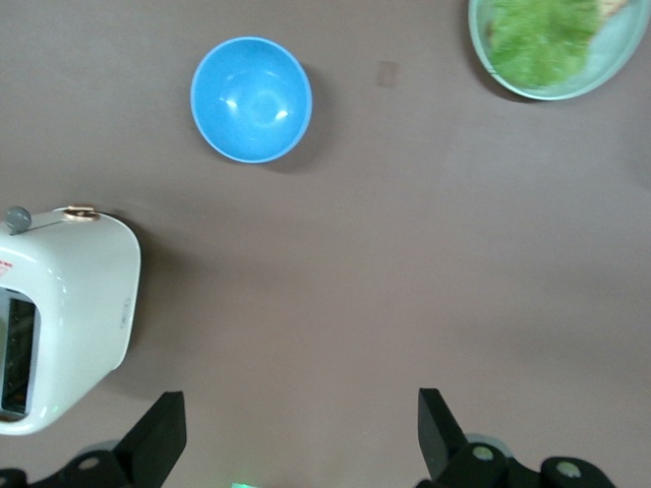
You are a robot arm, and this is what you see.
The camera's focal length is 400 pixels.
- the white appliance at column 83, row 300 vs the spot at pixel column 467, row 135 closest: the white appliance at column 83, row 300
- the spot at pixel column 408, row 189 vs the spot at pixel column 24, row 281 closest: the spot at pixel column 24, row 281
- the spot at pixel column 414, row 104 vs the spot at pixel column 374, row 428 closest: the spot at pixel column 414, row 104
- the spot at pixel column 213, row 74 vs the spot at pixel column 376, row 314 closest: the spot at pixel column 213, row 74
